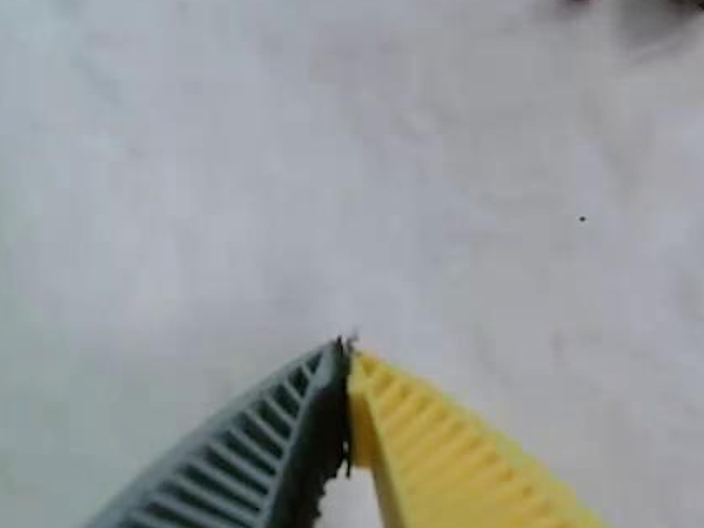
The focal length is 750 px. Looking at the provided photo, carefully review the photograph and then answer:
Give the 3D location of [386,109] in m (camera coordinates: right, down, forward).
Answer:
(0.007, -0.033, 0.157)

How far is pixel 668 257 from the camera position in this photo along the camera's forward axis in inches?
5.71

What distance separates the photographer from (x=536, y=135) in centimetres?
15.2

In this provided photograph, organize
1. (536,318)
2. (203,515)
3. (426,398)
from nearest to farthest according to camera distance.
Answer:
(203,515), (426,398), (536,318)

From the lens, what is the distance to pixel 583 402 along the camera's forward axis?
142 mm

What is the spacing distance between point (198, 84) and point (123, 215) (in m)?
0.032

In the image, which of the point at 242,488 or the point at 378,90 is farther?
the point at 378,90

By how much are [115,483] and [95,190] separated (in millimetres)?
59

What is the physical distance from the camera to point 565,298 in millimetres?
146

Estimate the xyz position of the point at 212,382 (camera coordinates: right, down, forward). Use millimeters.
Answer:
(-27, 23, 151)

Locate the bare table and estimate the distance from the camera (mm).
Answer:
(109, 99), 165 mm

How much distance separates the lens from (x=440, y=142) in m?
0.154

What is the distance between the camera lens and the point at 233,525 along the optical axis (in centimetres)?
9.2

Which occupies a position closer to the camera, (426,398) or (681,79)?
(426,398)

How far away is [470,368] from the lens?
14.6cm

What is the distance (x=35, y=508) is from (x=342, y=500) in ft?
0.194

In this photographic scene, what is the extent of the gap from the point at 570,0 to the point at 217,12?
0.077 m

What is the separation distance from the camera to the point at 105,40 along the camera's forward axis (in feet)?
0.549
